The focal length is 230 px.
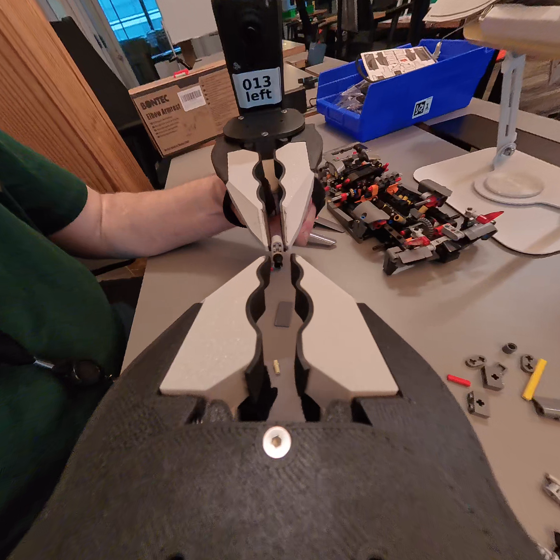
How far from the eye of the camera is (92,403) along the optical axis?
0.243 m

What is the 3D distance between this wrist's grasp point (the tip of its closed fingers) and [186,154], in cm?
67.8

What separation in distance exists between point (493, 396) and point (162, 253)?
437 millimetres

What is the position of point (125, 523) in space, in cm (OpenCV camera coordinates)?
(-2.6, 4.1, 3.9)

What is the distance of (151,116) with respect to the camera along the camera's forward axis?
591 millimetres

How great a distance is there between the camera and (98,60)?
102.3 centimetres

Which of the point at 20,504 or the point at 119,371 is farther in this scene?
the point at 119,371

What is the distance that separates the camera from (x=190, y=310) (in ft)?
0.297

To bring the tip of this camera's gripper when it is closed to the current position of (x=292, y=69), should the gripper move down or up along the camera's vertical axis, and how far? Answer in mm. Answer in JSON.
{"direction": "up", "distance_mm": 1033}

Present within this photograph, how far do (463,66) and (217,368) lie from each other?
695mm

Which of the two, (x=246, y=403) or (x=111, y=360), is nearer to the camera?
(x=246, y=403)

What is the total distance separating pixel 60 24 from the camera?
3.007 feet

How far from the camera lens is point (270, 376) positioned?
0.227 meters

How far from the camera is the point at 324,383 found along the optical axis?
6.7 centimetres

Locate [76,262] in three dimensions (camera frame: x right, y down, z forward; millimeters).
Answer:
(-248, -21, 287)

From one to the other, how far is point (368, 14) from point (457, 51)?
2.027 metres

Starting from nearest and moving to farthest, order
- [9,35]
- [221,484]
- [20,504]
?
[221,484], [20,504], [9,35]

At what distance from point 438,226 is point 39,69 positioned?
2.492 ft

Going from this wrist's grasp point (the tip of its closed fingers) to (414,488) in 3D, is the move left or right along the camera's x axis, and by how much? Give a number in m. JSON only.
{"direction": "right", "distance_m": 0.024}

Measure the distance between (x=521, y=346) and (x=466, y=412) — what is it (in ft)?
0.266

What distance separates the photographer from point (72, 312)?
255mm

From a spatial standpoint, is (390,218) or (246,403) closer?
(246,403)

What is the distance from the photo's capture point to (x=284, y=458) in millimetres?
47

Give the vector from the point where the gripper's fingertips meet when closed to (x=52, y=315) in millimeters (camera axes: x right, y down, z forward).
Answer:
(-229, 50, 83)

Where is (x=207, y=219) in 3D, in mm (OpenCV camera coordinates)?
(-103, -86, 332)

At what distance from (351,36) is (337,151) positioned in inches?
104.88

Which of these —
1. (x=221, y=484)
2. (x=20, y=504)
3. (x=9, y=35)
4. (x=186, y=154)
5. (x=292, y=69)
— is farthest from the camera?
(x=292, y=69)
